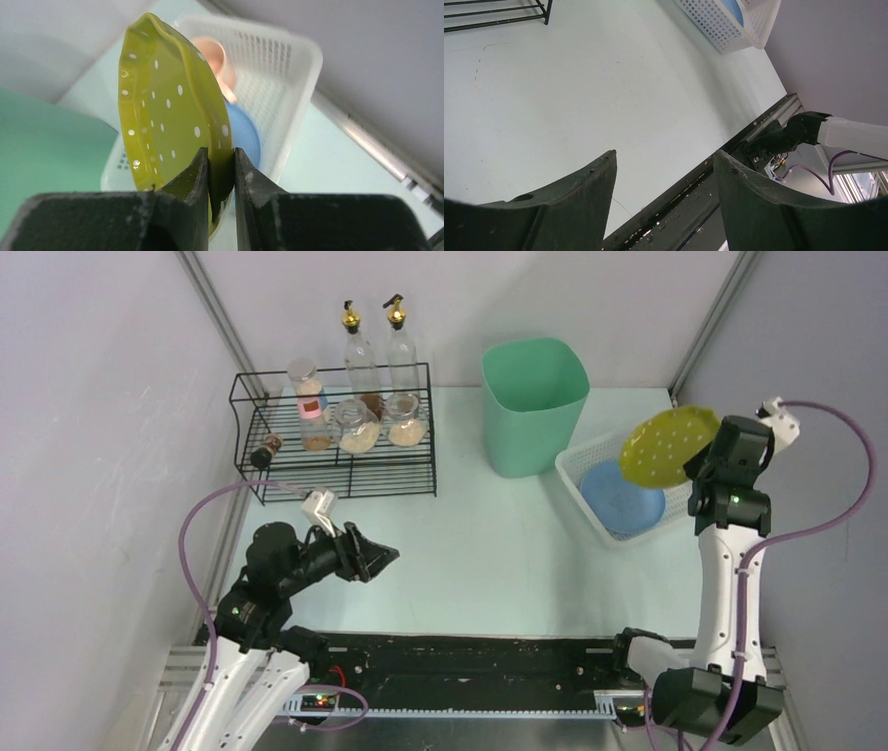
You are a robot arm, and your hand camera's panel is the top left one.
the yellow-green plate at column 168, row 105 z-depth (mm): 194
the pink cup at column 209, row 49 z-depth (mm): 381
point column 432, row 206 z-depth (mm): 336
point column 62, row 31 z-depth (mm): 478
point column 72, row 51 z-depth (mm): 524
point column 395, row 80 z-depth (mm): 274
